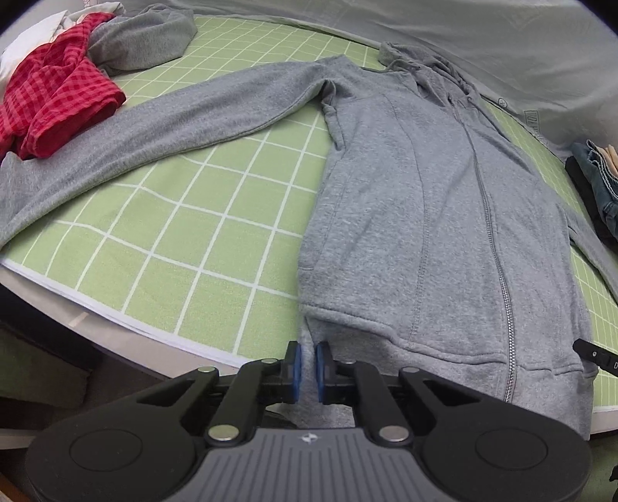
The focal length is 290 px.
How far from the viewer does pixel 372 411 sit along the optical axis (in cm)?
6.8

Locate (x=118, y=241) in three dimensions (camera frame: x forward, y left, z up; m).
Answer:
(0.173, 0.136, 0.029)

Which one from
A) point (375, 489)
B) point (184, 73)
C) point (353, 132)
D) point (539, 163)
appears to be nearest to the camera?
point (375, 489)

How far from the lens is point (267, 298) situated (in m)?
0.182

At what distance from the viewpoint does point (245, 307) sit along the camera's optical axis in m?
0.176

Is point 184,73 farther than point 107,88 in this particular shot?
Yes

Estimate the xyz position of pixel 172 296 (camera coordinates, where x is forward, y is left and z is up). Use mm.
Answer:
(168, 86, -10)

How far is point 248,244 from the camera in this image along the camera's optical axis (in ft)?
0.645

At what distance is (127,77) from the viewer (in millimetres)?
269

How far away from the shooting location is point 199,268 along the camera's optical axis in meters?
0.181

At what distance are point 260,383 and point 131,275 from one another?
13.4 cm

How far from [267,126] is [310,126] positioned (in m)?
0.046

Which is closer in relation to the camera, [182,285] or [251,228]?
[182,285]

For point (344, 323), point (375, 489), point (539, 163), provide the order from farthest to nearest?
point (539, 163) > point (344, 323) > point (375, 489)

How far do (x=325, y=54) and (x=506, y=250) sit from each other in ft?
1.398

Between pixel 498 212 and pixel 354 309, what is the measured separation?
23.2 centimetres

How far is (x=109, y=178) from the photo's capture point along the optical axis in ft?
0.610

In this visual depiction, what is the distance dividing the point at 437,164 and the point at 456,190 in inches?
1.34

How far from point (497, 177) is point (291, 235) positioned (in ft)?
0.984

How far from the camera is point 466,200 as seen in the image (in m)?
0.250

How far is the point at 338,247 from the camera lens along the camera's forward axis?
0.175 metres

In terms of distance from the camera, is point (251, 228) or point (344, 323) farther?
point (251, 228)

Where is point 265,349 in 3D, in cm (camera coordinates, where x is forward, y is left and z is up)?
(16.7, 2.5, -4.0)
